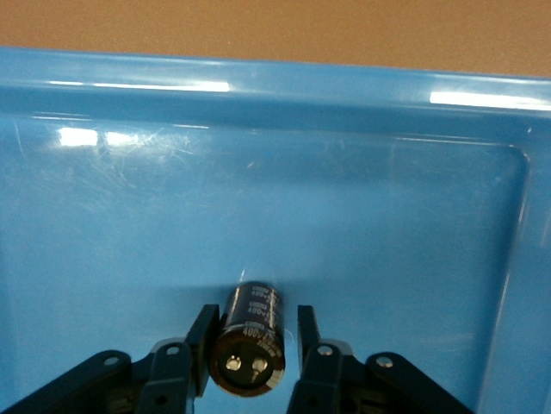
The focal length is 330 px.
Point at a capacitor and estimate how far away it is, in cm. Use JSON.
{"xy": [251, 339], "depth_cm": 12.6}
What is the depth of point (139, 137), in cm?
15.7
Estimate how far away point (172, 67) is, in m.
0.119
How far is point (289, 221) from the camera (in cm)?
16.5
